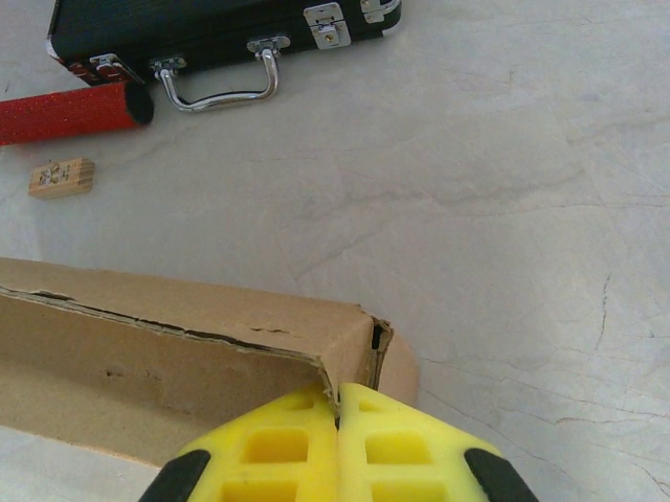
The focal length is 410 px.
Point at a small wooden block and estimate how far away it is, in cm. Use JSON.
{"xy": [54, 180], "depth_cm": 37.3}
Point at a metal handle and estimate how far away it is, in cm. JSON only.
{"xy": [266, 49], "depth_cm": 31.7}
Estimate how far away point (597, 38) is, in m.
0.277
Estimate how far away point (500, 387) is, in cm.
24.1
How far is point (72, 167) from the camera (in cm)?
37.0
